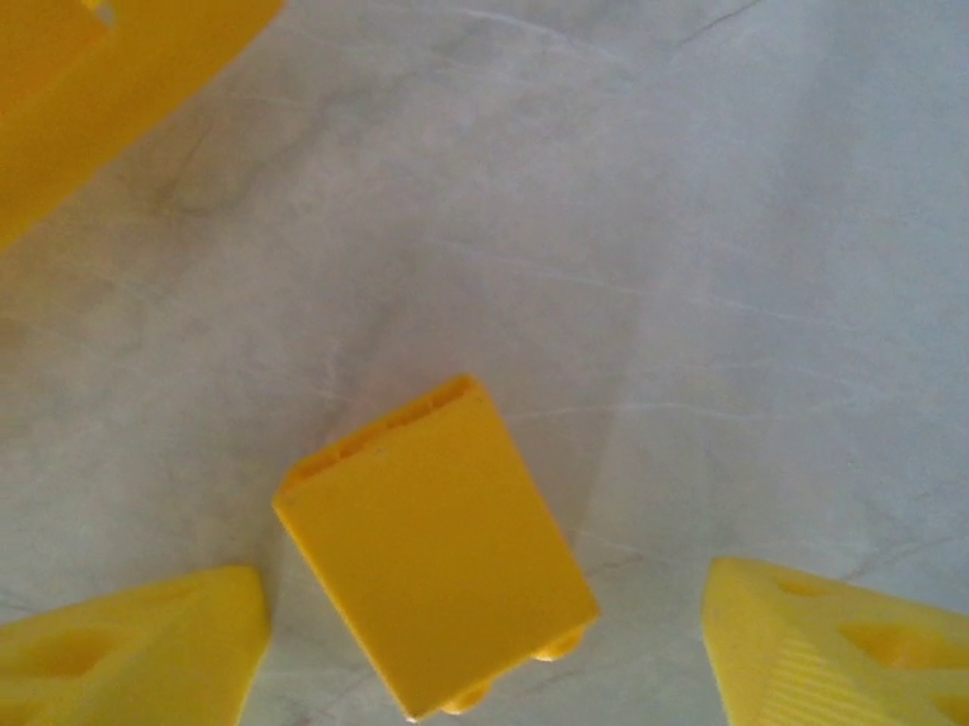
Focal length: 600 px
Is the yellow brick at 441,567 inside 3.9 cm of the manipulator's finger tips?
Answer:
yes
